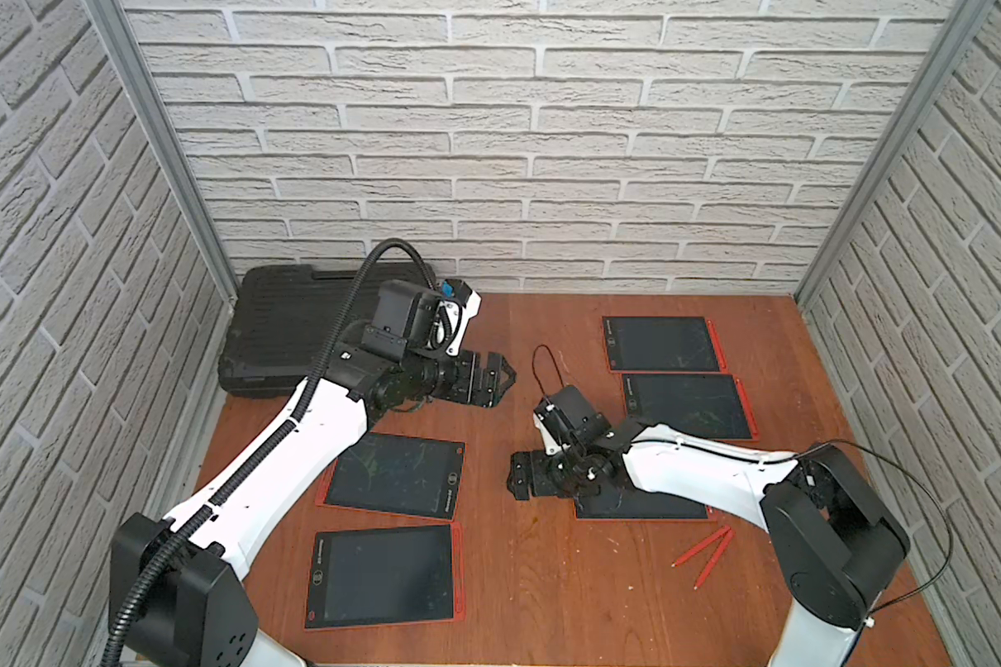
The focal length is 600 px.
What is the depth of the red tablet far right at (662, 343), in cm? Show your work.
Endpoints: (604, 343), (720, 343)
Real size ≈ 22.4 cm
Size in the image = 720 − 604 = 116 px
Distance from the camera = focal length × real size ÷ size in the image = 600 × 22.4 ÷ 116 = 115.9 cm
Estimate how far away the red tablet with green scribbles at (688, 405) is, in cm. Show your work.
Endpoints: (624, 405), (751, 405)
Real size ≈ 22.7 cm
Size in the image = 751 − 624 = 127 px
Distance from the camera = focal length × real size ÷ size in the image = 600 × 22.7 ÷ 127 = 107.2 cm
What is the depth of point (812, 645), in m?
0.57
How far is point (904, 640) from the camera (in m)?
0.82
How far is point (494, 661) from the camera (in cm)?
80.2
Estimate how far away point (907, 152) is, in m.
0.98
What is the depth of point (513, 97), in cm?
94.9
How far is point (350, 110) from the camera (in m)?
0.97
